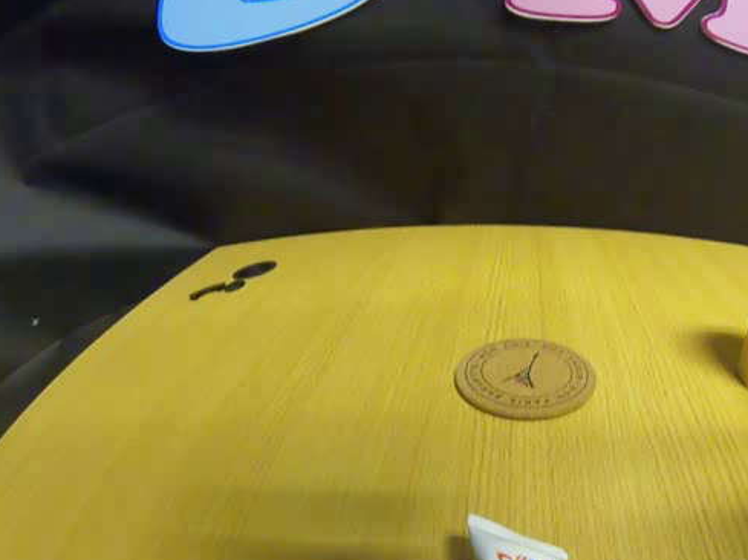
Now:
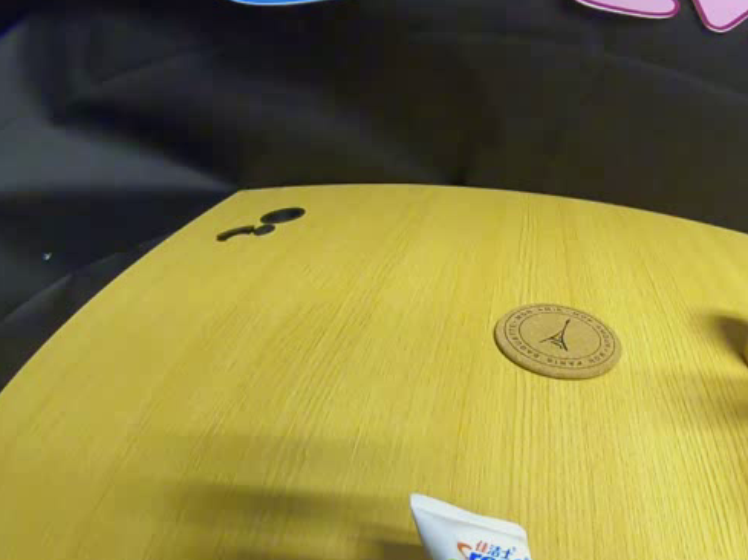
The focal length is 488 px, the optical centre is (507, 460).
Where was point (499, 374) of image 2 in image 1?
[458, 420]
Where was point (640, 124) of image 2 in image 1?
[605, 140]
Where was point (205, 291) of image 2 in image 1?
[174, 352]
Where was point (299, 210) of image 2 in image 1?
[271, 263]
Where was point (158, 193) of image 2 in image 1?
[136, 253]
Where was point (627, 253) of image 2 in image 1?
[606, 276]
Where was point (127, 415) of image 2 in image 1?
[93, 481]
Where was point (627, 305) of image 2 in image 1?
[605, 330]
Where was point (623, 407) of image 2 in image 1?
[597, 445]
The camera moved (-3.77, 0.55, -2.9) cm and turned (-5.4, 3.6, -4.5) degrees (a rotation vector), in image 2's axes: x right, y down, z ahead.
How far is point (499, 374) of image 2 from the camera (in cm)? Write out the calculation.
In image 1: (458, 420)
Lens distortion: too large to triangulate
Depth by eye ≈ 30.3 cm
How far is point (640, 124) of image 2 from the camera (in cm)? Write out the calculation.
In image 1: (605, 140)
Lens distortion: too large to triangulate
Depth by eye ≈ 43.5 cm
